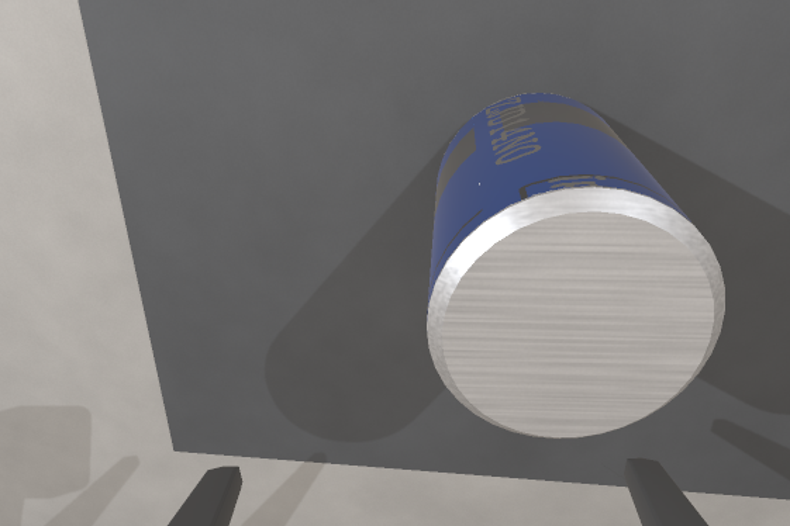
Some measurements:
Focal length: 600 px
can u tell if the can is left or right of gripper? right
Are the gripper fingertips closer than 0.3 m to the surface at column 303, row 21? yes
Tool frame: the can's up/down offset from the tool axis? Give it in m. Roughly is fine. up: 0.03 m
